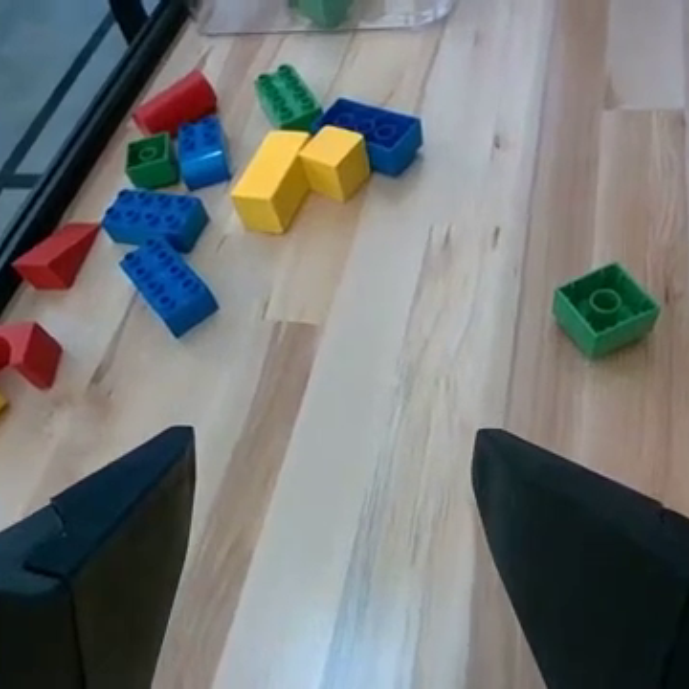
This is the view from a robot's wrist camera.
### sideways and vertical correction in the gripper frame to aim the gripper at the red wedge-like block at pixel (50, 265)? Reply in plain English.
Move the gripper 160 millimetres left and 28 millimetres down.

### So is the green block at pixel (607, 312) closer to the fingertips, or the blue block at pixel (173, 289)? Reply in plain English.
The green block.

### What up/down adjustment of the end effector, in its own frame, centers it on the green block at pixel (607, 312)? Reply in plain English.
The TCP, moving up or down in the tool frame to center on the green block at pixel (607, 312), needs to go 23 millimetres down.

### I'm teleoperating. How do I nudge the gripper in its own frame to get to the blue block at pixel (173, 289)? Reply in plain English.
The hand-frame displacement from the fingertips to the blue block at pixel (173, 289) is 74 millimetres left, 34 millimetres down and 251 millimetres forward.

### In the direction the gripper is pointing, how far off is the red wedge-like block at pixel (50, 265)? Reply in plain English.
Roughly 293 millimetres.

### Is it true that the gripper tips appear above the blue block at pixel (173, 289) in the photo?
No.

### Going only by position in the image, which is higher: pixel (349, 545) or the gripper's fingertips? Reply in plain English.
The gripper's fingertips are higher in the image.

